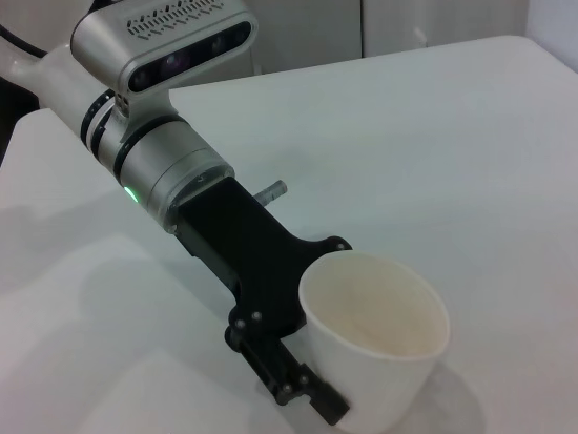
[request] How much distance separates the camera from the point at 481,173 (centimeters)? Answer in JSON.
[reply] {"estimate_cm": 57.0}
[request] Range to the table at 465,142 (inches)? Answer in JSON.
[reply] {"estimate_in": 24.2}
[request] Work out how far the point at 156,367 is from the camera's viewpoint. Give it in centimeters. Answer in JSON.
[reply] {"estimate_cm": 41.5}
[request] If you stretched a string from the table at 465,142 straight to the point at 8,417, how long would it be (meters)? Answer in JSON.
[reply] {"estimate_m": 0.452}
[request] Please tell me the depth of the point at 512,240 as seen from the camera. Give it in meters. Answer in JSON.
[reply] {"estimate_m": 0.495}
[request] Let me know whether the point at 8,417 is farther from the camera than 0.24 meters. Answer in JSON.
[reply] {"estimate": true}
